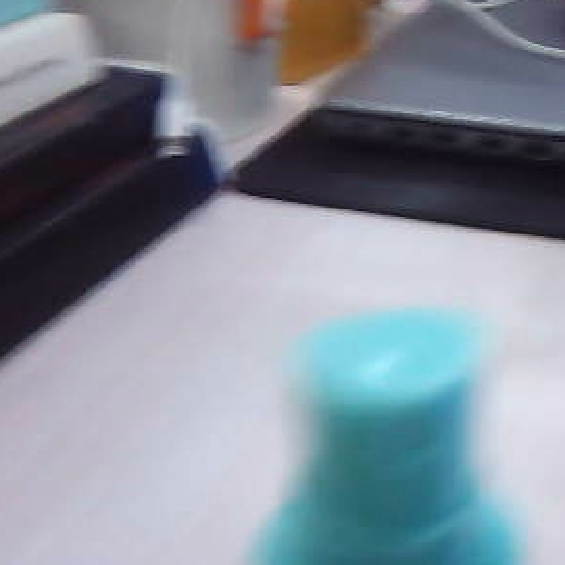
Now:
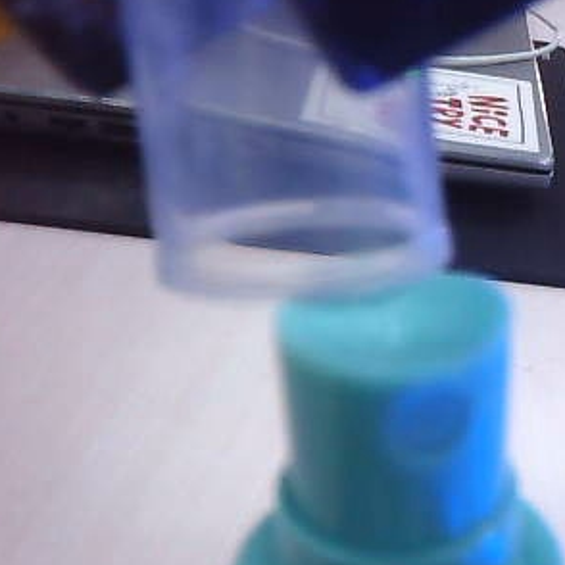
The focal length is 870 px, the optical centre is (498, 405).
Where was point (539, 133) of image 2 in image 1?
out of view
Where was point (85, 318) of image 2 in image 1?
[427, 286]
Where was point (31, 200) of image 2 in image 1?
[378, 194]
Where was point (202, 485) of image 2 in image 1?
[528, 414]
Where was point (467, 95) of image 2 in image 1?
out of view
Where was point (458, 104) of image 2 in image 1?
out of view
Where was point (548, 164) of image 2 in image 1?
out of view
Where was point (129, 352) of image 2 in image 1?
[462, 313]
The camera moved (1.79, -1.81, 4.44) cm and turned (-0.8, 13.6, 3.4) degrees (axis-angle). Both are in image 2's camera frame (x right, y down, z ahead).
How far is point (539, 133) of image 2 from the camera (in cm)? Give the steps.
Match in image 1: out of view, so can't triangulate
Estimated depth ~ 35.6 cm
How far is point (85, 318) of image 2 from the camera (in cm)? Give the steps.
Match in image 1: (427, 286)
Lens distortion: small
Without the rotation = (427, 286) rotated by (0.8, -13.6, -3.4) degrees = (203, 278)
Parallax in x = 203 - 85 = 118 px
Pixels from centre = 203 - 498 = -295 px
Depth = (focal length * move right - pixels from centre * move ahead) / parallax = (870 * 1.79 - (-295) * 4.44) / 118 = (1557.3 - (-1309.8)) / 118 = 2867.1 / 118 = 24.3 cm
